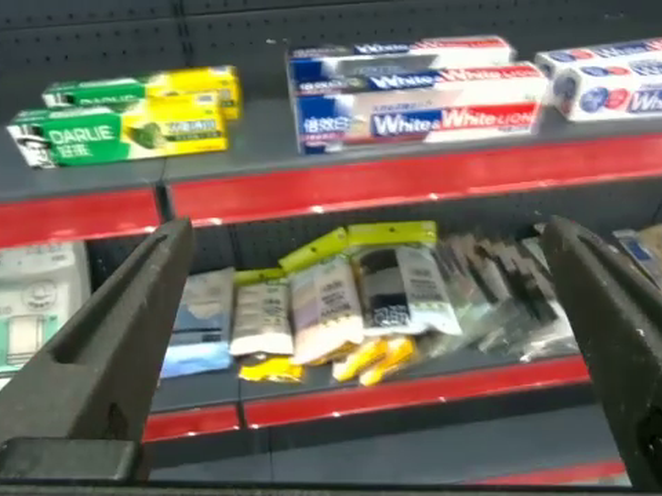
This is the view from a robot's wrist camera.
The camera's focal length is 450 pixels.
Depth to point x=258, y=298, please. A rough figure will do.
78 cm.
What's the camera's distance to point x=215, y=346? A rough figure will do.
71 cm.
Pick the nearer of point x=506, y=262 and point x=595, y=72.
Point x=595, y=72.
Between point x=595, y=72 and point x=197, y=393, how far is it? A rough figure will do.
65 cm.
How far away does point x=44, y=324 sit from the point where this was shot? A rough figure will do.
70 cm.
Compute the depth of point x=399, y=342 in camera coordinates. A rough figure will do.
67 cm.
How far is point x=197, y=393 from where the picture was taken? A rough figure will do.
70 cm.
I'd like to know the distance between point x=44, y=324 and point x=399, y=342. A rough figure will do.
54 cm.
